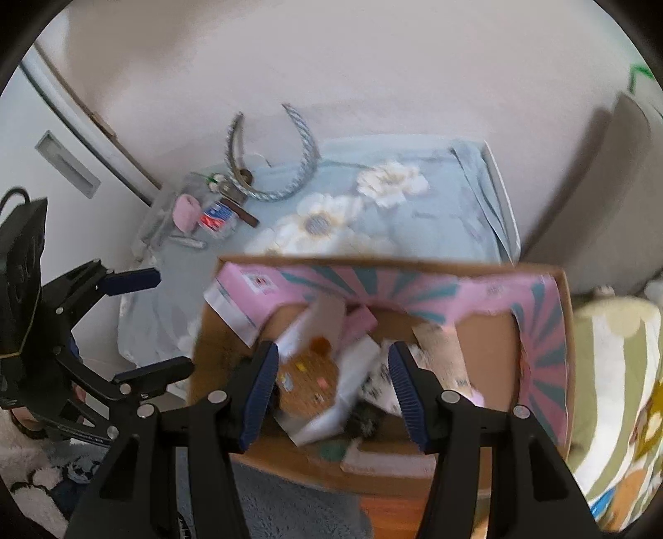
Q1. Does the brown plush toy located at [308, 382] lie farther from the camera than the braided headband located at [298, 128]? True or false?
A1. False

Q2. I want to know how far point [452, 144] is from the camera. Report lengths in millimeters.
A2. The camera is 310 mm from point [452, 144].

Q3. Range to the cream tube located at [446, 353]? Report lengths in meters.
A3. Its depth is about 0.199 m.

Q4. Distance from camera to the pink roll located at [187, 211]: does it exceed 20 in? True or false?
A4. False

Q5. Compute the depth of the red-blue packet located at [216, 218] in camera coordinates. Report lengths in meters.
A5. It's about 0.369 m away.

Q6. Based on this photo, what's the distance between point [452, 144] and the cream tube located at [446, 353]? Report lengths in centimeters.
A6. Just about 29.8 cm.

